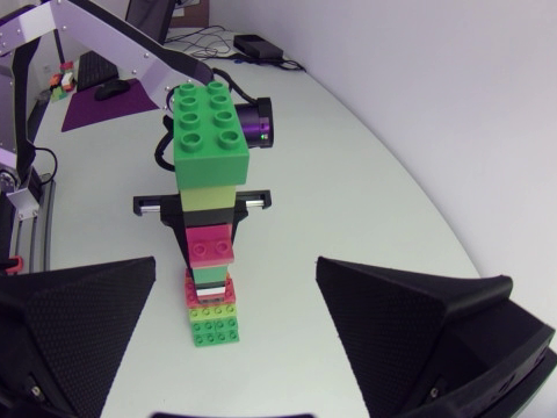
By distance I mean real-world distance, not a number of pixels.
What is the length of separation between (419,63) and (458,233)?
44.1 centimetres

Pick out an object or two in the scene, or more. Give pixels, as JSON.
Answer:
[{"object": "tower", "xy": [211, 174]}]

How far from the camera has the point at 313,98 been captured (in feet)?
2.69

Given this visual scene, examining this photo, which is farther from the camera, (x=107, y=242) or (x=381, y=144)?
(x=381, y=144)

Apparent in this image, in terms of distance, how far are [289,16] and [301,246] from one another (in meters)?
0.98

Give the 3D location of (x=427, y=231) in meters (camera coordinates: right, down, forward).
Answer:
(0.356, 0.056, 0.556)

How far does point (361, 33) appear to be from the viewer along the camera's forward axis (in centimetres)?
65.2

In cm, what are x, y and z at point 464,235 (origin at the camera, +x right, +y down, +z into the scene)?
(48.6, 7.2, 55.7)

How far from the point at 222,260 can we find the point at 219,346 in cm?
23.6

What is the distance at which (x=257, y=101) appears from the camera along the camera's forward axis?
291 millimetres

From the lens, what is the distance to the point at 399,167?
26.67 inches

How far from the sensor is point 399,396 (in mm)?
56

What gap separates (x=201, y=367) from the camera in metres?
0.32

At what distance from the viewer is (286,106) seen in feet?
2.48

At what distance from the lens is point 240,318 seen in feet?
1.24

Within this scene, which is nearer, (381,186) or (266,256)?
(266,256)

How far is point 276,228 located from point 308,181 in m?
0.14
